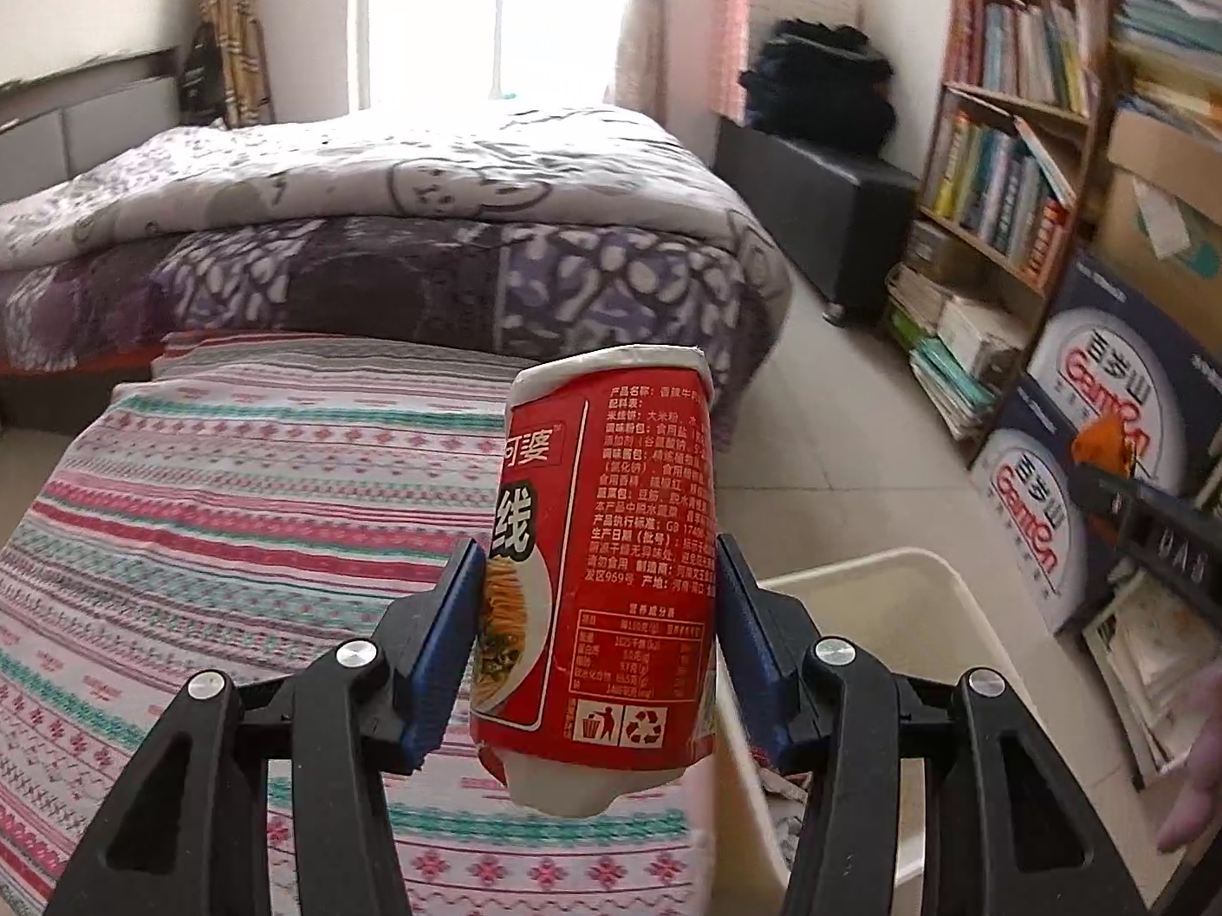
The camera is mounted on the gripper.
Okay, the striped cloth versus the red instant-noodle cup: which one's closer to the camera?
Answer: The red instant-noodle cup.
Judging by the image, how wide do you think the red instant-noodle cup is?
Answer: 4.7cm.
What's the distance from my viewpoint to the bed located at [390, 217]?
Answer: 60.6cm.
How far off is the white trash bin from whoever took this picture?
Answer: 37.0cm.
